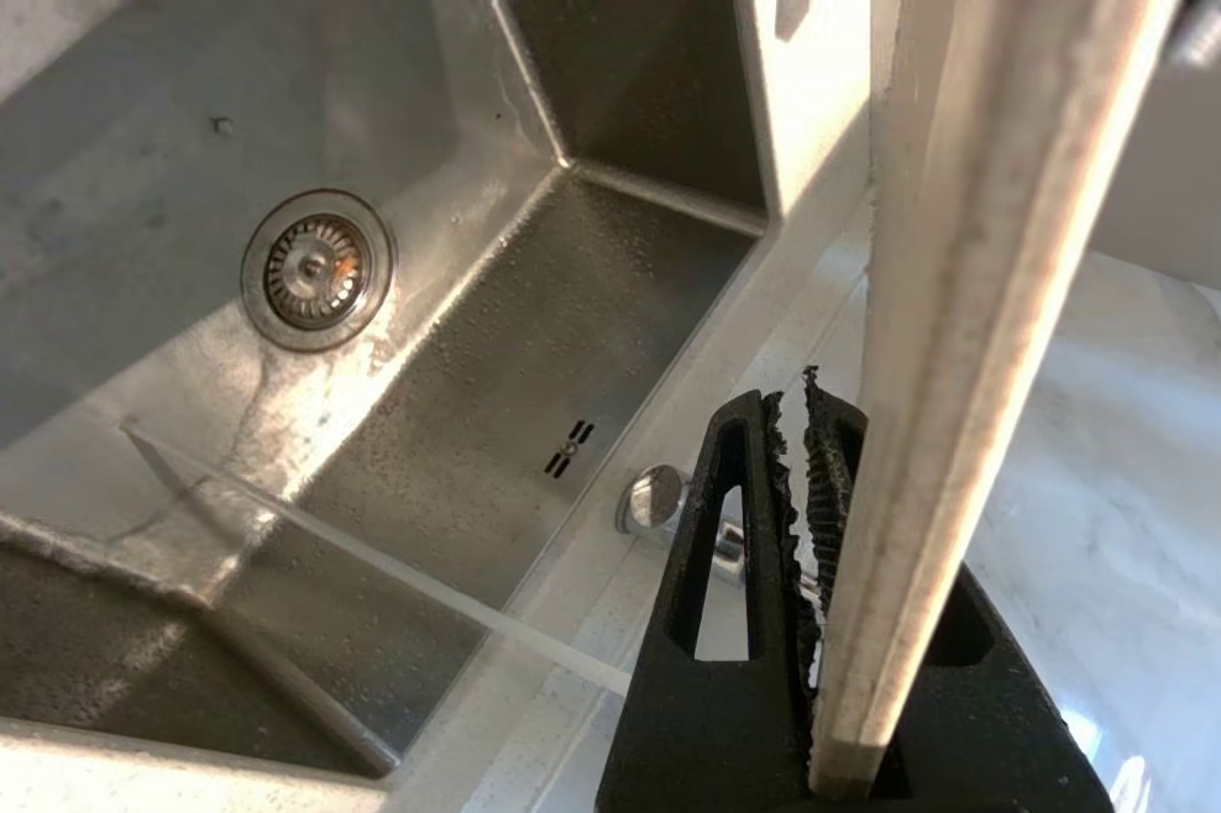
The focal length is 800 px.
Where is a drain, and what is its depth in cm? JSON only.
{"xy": [318, 255], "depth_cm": 54.6}
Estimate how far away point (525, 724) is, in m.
0.596
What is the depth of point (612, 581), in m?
0.624
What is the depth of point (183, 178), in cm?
44.9
